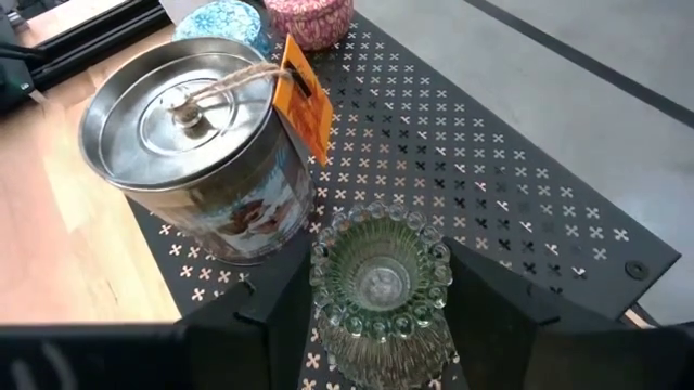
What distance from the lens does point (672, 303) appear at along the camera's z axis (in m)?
0.987

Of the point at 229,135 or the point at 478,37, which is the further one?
the point at 478,37

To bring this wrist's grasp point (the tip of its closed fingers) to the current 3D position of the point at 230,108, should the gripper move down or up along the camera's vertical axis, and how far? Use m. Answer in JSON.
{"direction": "up", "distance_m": 0.050}

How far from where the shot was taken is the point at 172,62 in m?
0.149

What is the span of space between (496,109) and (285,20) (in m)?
1.318

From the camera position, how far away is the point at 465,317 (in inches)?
3.33

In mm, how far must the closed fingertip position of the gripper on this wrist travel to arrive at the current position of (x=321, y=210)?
99

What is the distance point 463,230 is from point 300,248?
0.121 metres

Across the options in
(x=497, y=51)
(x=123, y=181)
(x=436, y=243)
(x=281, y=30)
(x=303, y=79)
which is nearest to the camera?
(x=436, y=243)

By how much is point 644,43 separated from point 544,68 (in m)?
0.419

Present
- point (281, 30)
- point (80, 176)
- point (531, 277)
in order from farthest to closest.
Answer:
point (80, 176)
point (281, 30)
point (531, 277)

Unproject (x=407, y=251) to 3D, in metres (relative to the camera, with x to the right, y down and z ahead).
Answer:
(0.017, 0.016, 0.099)

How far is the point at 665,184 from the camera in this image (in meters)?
1.147

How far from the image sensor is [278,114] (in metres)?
0.132

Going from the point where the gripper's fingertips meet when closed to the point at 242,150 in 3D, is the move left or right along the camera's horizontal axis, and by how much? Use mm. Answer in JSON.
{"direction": "left", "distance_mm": 46}

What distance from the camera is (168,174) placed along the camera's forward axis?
12.0 cm

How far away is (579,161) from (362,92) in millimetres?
1273

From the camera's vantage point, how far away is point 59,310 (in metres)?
0.336

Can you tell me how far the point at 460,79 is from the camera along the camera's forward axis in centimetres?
146.7

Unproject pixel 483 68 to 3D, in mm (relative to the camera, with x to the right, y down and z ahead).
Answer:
(580, -532, 1479)

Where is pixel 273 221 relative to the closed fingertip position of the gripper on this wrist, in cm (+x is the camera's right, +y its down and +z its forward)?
(-4.4, -0.6, 5.3)

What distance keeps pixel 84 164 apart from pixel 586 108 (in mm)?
1550

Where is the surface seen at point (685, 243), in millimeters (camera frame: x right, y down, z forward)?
(1029, 147, 1055)

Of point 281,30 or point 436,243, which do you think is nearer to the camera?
point 436,243

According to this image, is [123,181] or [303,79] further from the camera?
[303,79]

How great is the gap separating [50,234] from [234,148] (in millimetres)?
386

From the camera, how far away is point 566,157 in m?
1.237
